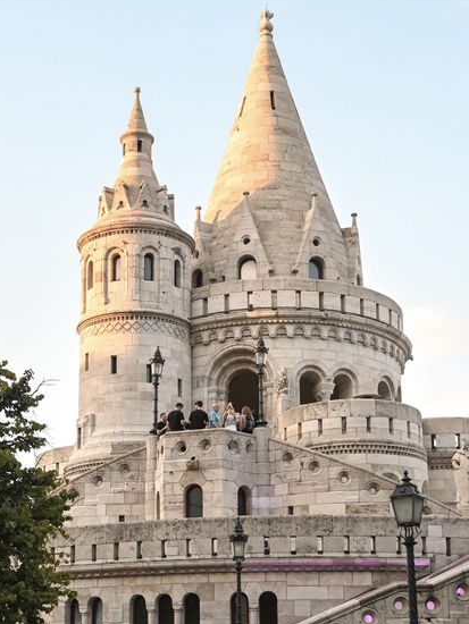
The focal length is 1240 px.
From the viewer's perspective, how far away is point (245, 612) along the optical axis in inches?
1157

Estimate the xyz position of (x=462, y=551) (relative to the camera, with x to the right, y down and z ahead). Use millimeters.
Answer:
(5597, 5885, 30230)

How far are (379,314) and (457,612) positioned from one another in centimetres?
2555

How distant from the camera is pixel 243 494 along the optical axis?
1434 inches

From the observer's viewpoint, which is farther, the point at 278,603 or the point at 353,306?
the point at 353,306

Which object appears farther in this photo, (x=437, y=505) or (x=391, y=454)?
(x=391, y=454)

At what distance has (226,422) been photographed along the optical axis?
125ft

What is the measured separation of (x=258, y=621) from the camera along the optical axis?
2923cm

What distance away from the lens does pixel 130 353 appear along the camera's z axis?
44.5 metres

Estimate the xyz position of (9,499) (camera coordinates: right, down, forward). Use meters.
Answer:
(-3.56, 2.97, 19.54)

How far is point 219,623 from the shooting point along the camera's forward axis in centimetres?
2917

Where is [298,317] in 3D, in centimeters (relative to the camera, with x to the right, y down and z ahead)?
(237, 19, 4638)

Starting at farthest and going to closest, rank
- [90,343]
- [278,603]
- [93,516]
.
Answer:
[90,343] → [93,516] → [278,603]

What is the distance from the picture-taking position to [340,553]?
29449 mm

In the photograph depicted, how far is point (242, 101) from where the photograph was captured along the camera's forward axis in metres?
55.1

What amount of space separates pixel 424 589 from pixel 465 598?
932mm

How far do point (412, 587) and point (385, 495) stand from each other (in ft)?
64.9

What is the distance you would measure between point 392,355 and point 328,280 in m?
4.23

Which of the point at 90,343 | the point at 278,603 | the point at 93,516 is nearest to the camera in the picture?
the point at 278,603

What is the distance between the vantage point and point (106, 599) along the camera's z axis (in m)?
30.7

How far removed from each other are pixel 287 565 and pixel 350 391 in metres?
18.3

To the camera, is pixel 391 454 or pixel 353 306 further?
pixel 353 306

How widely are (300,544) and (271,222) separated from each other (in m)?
22.5
